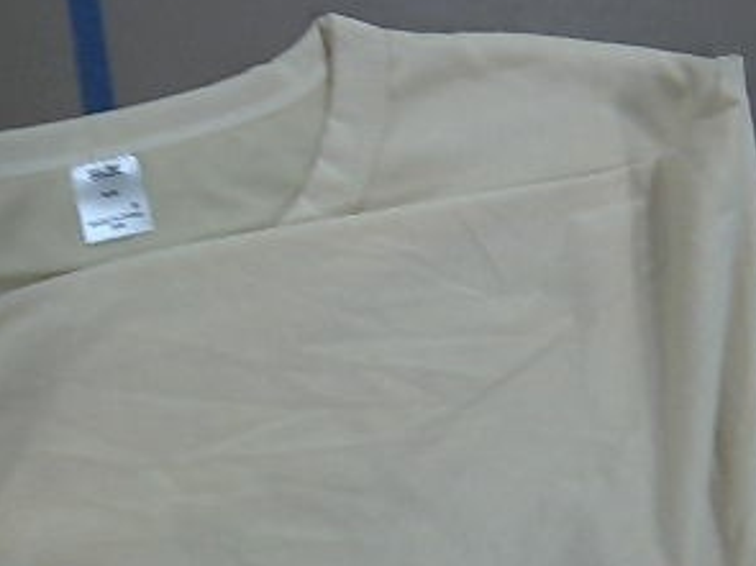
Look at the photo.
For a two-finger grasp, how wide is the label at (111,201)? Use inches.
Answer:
0.8
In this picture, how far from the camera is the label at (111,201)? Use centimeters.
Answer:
37.5
